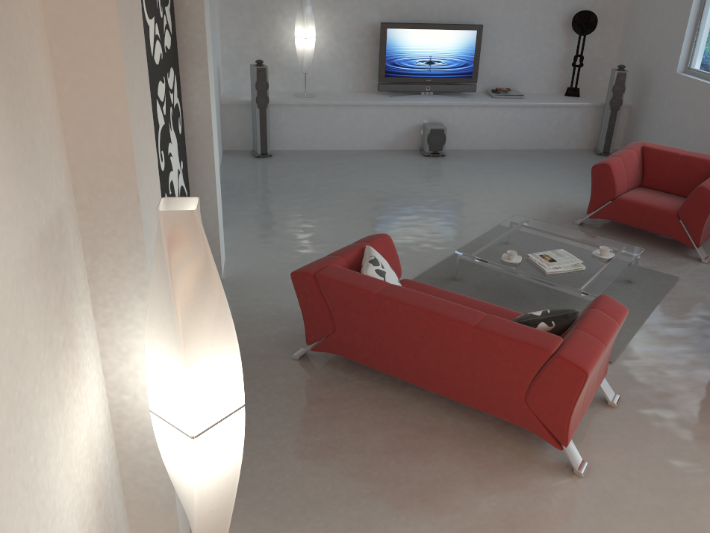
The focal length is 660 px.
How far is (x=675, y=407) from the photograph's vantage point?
4.02 m

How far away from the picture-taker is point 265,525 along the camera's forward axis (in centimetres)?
311

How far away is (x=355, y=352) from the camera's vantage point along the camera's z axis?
403cm

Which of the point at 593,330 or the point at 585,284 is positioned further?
the point at 585,284

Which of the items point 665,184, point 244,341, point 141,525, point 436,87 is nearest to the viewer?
point 141,525

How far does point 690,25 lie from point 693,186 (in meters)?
2.57

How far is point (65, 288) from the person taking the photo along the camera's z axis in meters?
1.99

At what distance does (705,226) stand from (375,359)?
3.66 m

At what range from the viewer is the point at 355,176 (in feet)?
25.8

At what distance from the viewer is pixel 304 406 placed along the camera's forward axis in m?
3.93

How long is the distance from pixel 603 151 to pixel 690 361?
16.7 ft

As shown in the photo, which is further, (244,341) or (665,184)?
(665,184)

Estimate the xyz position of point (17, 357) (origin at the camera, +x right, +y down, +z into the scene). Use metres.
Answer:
(-0.82, 0.22, 1.61)

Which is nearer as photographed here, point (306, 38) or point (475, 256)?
point (475, 256)

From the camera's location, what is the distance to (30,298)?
5.60 ft

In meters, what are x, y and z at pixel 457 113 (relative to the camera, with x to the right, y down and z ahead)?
(1.36, -2.04, 8.81)

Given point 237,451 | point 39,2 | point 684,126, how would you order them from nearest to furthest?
point 39,2 → point 237,451 → point 684,126

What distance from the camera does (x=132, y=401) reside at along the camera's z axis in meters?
2.47

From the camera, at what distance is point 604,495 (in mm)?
3347

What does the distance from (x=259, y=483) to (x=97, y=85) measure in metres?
2.16

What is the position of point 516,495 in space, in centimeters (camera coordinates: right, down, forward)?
(81, 116, 333)

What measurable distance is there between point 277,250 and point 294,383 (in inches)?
78.9

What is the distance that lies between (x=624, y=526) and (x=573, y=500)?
0.26m
